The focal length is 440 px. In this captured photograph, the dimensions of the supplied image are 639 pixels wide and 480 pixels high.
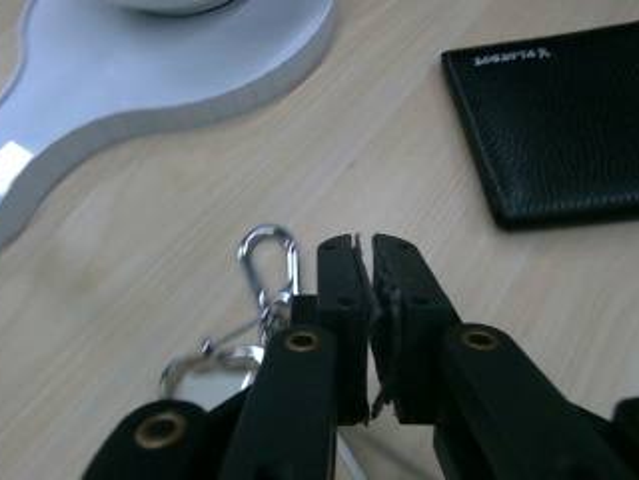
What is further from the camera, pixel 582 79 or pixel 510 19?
pixel 510 19

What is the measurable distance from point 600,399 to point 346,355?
4.43 inches

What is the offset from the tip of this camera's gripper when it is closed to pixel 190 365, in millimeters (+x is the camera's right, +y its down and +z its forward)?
(-58, 37, 41)

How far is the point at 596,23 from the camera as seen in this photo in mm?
222

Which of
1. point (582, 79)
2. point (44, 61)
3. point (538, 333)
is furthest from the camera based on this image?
point (44, 61)

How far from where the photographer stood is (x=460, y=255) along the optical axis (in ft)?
0.544

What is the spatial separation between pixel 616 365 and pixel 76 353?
0.620ft

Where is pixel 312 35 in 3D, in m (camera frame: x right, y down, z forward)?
(-0.003, -0.100, 0.212)

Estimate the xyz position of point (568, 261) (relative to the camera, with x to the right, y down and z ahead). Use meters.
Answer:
(0.094, 0.008, 0.161)

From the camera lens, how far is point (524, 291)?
0.157 meters

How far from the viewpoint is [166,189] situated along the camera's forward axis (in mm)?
192

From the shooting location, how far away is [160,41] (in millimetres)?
218

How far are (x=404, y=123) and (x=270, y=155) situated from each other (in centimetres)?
6.3

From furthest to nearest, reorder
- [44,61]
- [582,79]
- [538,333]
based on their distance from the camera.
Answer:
[44,61]
[582,79]
[538,333]

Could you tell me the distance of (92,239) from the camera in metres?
0.182

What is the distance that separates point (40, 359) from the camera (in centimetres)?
16.0

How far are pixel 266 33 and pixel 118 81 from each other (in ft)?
0.244

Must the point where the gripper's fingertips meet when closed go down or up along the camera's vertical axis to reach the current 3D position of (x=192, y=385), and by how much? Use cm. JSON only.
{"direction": "down", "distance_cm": 3.8}

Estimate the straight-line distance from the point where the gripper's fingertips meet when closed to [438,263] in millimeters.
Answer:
61

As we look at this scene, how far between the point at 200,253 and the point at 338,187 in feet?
0.207

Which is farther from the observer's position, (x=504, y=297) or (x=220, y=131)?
(x=220, y=131)

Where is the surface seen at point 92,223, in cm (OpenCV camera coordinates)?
(-9.7, -0.7, 18.6)

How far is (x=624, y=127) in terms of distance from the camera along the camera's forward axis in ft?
0.564

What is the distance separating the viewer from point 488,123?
0.181m

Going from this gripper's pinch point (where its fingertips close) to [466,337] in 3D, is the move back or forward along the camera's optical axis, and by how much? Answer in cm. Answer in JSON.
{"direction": "back", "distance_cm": 4.7}

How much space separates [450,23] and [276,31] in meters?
0.094

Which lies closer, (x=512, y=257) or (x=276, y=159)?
(x=512, y=257)
